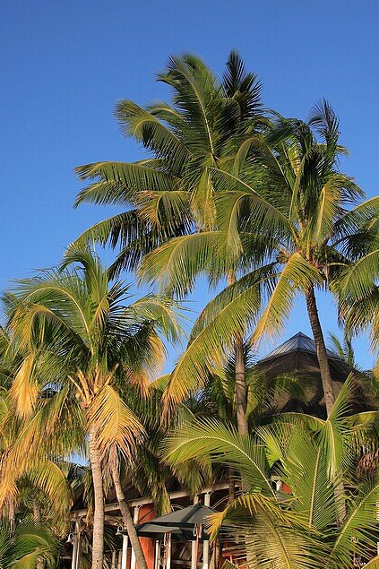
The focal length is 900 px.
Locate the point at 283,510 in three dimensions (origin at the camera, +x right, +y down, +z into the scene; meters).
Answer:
(1.12, 2.69, 10.78)

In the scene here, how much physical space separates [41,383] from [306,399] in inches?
295

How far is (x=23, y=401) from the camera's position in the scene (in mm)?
14214

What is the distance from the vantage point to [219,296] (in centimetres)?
1622

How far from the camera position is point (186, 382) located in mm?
15223

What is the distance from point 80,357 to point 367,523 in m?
6.12

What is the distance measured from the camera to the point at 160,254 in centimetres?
1585

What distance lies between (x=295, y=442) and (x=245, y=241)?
5527 mm

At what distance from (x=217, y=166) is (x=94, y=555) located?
780 cm

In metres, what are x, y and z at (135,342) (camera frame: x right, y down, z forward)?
(-0.91, 0.99, 15.54)

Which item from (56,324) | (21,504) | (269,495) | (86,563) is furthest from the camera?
(86,563)

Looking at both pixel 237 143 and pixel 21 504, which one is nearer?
pixel 237 143

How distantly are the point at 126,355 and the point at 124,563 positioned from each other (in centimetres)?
1199

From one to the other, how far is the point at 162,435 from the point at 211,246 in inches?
240

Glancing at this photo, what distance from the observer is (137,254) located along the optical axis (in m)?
20.1

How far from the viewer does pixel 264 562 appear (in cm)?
1080

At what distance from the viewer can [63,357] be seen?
15.2m

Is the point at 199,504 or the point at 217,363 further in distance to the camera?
the point at 199,504

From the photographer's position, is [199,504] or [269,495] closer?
[269,495]

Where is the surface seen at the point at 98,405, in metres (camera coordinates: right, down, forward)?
(-1.42, 1.88, 14.20)

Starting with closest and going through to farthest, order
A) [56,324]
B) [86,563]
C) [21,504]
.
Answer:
[56,324] < [21,504] < [86,563]

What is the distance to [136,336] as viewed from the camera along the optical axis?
15.5 meters

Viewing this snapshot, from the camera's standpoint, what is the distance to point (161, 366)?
15.5 m
